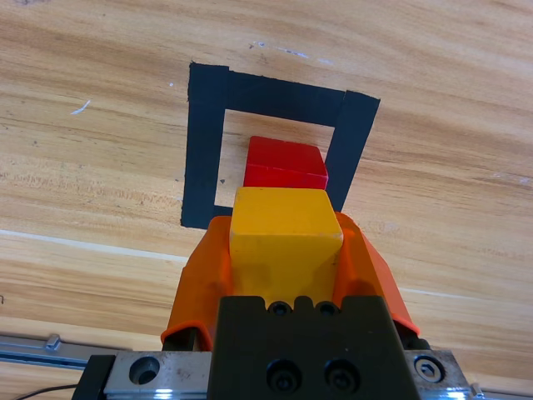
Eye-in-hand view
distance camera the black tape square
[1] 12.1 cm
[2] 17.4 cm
[2] 17.4 cm
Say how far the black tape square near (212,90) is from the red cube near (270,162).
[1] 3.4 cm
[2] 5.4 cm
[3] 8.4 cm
[2] 5.4 cm
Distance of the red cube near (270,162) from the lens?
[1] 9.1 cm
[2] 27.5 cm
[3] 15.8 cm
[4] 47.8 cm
[3] 15.8 cm
